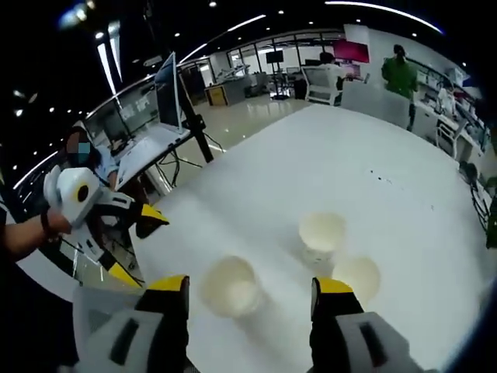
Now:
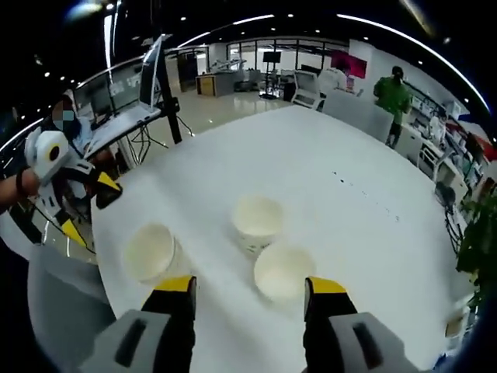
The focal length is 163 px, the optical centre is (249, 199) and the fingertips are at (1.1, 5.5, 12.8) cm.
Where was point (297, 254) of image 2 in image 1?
[361, 262]
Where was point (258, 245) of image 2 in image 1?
[324, 258]
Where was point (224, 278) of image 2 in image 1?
[293, 294]
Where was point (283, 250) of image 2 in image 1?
[350, 260]
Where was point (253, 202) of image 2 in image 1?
[314, 218]
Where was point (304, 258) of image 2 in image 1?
[369, 265]
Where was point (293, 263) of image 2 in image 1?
[361, 271]
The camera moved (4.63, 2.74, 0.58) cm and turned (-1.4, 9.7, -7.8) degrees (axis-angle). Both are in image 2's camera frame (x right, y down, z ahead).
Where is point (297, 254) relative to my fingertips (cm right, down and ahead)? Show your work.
Match in image 1: (361, 262)
Lens distortion: too large to triangulate
Estimated depth: about 17.8 cm
Right of the camera: about 5.6 cm
Down from the camera: about 6.4 cm
Offset = (right, down, depth) - fingertips = (5.6, 6.4, 17.8) - (1.1, 5.5, 12.8) = (4.5, 0.9, 5.0) cm
Would the fingertips close on that exact spot? no
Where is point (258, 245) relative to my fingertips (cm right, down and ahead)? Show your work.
Match in image 1: (324, 258)
Lens distortion: too large to triangulate
Estimated depth: about 22.3 cm
Right of the camera: about 1.3 cm
Down from the camera: about 6.5 cm
Offset = (right, down, depth) - fingertips = (1.3, 6.5, 22.3) - (1.1, 5.5, 12.8) = (0.2, 1.0, 9.5) cm
Would the fingertips close on that exact spot? no
